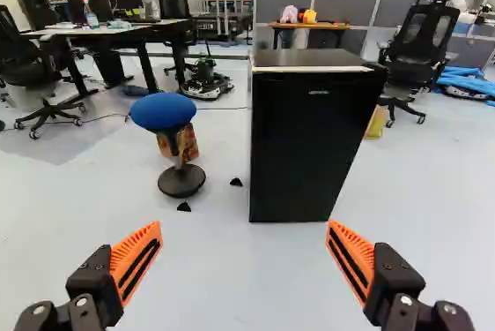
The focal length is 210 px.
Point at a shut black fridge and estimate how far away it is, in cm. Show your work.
Pixel: (311, 149)
Endpoints: (250, 130), (364, 131)
Span in pixels = sqrt((364 - 250)^2 + (131 - 130)^2) = 114 px
Physical span: about 45.4 cm
Depth = focal length * physical span / span in pixels = 210 * 45.4 / 114 = 83.6 cm
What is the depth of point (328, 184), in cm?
101.6
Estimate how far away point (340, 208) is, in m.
1.276
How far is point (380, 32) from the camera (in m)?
2.910
